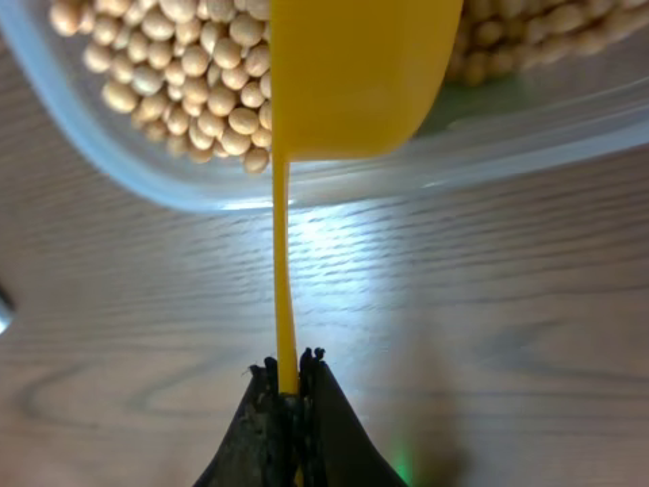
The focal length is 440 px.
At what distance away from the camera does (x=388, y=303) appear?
22.2cm

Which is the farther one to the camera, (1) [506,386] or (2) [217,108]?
(1) [506,386]

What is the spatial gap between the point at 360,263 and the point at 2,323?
0.208m

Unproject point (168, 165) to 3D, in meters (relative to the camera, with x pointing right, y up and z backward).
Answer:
(-0.040, 0.020, -0.108)

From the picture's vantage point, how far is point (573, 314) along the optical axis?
21.8 centimetres

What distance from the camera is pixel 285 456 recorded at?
2.44 inches

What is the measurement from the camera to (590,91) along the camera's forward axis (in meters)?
0.101

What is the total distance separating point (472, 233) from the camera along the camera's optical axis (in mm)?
196

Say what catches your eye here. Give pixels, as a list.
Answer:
- yellow plastic measuring spoon (357, 68)

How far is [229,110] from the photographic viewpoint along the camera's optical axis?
0.353 ft

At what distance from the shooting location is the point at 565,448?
278 millimetres

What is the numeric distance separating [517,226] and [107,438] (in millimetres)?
319

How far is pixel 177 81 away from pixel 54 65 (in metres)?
0.027

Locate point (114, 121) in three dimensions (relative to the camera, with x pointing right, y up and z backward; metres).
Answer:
(-0.051, 0.030, -0.102)

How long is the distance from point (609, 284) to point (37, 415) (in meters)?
0.377

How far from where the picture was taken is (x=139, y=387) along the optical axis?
0.279 m

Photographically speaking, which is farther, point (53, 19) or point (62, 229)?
point (62, 229)

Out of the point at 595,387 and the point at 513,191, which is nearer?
the point at 513,191
